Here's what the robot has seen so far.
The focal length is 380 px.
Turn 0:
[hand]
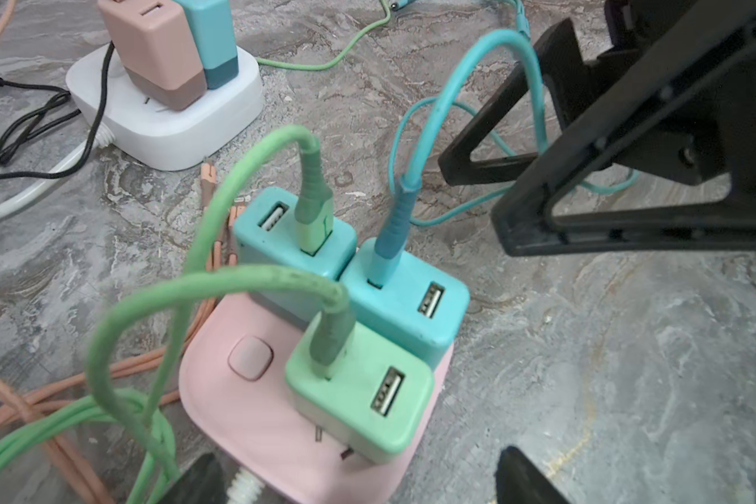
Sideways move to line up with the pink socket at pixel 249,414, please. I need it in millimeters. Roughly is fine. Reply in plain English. Looks like 41 mm to the left.
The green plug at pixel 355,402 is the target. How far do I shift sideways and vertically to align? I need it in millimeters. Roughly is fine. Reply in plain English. Adjust 0 mm to the left and 5 mm up.
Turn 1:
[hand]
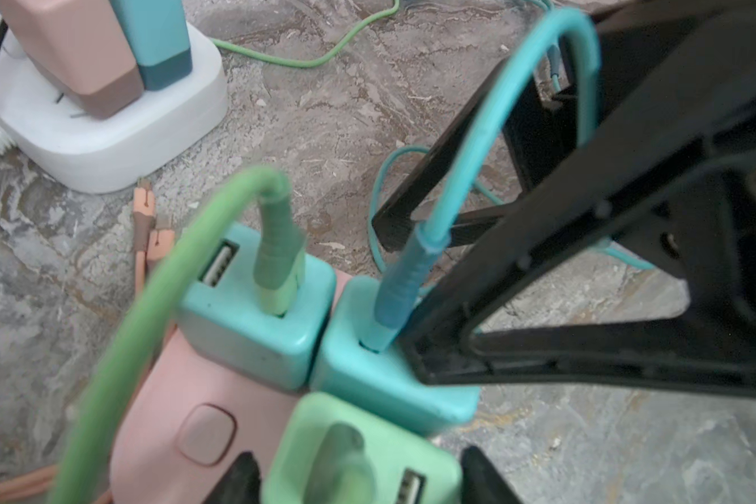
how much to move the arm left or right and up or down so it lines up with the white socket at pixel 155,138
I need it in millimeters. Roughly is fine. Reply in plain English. You'd go 94 mm to the left and 51 mm up.
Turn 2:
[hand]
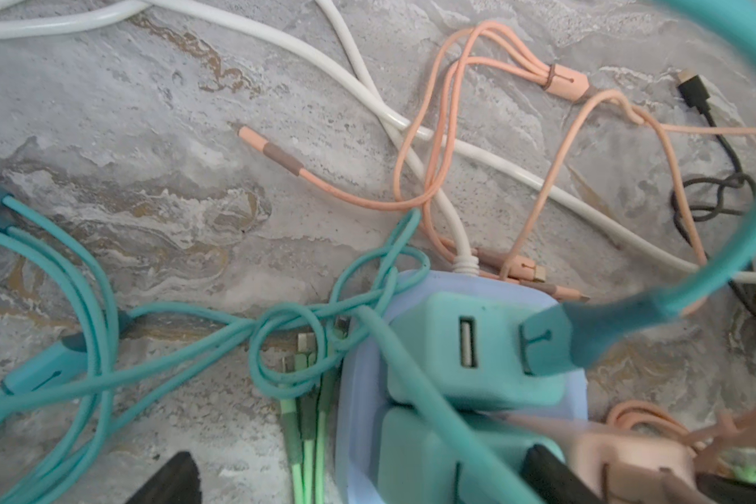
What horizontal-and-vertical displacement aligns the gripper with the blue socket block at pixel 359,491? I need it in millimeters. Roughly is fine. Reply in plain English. About 1 mm to the right and 31 mm down.
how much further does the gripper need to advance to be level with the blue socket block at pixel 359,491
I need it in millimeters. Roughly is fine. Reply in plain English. About 15 mm, forward only.
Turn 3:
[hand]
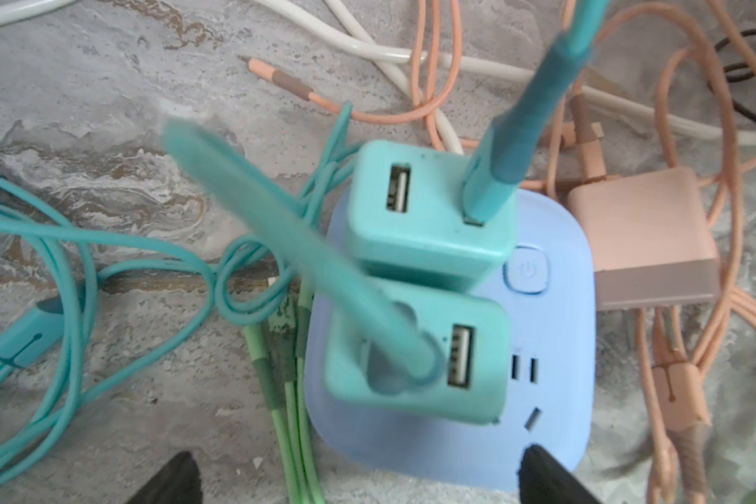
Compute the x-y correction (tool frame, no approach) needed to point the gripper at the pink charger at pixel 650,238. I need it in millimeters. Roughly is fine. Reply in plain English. It needs 106 mm to the right and 30 mm up.
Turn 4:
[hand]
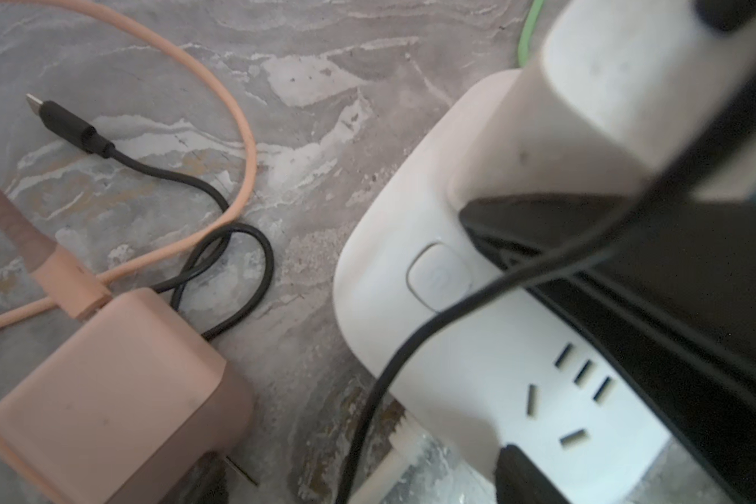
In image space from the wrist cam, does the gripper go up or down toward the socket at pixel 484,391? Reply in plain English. It's up.
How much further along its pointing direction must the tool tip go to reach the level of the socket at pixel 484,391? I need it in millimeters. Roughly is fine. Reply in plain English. Close to 12 mm.
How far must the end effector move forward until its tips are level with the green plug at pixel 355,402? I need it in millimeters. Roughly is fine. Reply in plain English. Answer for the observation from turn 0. 16 mm from the fingertips.
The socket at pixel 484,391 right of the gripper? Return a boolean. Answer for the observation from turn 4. true
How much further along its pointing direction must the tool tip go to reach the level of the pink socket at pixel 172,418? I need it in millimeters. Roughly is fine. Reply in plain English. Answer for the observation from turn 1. I'd say 15 mm.
